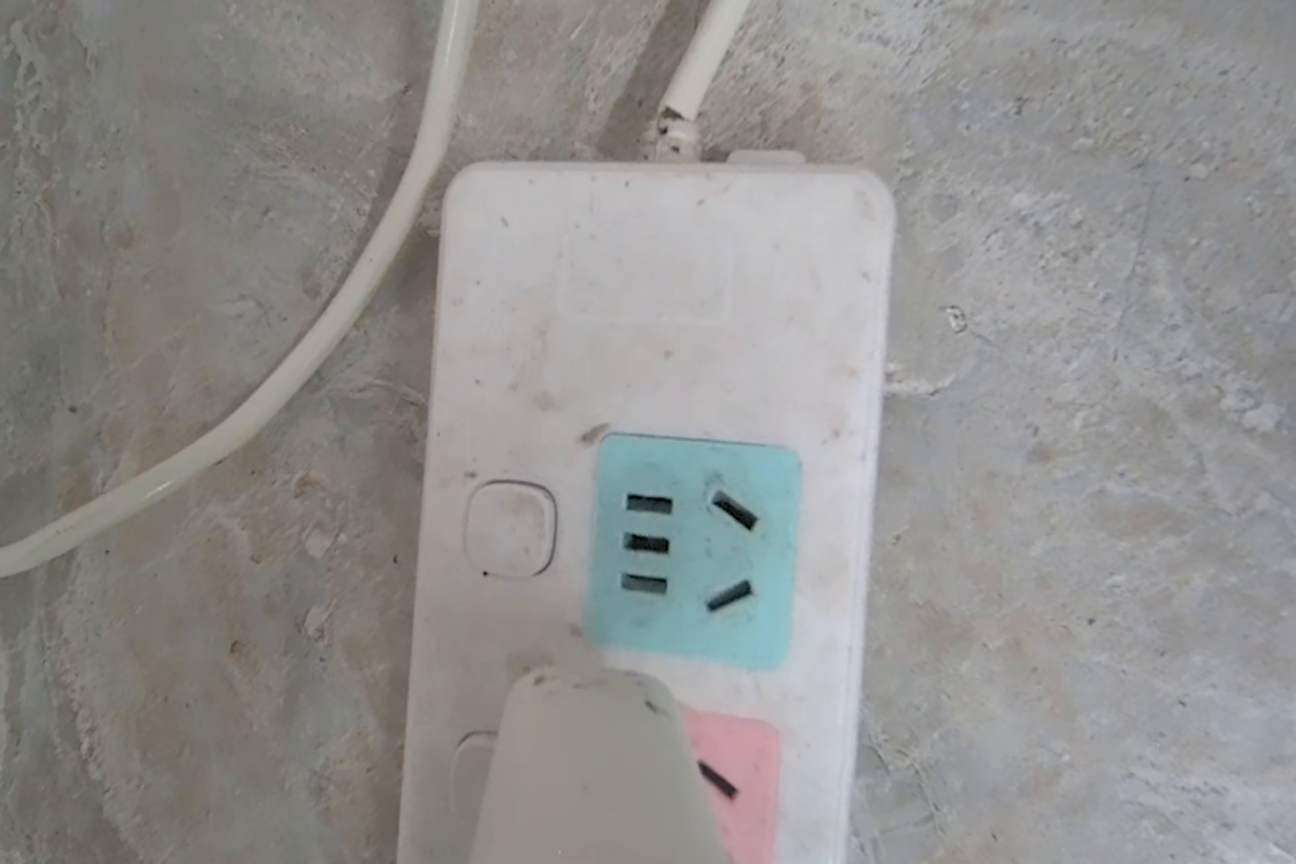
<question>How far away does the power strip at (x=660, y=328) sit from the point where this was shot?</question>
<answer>Roughly 0.153 m from the viewpoint.</answer>
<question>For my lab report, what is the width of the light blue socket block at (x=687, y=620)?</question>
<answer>Around 0.034 m, I'd say.</answer>
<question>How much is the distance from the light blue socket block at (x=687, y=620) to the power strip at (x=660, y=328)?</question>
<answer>That's roughly 0.046 m.</answer>
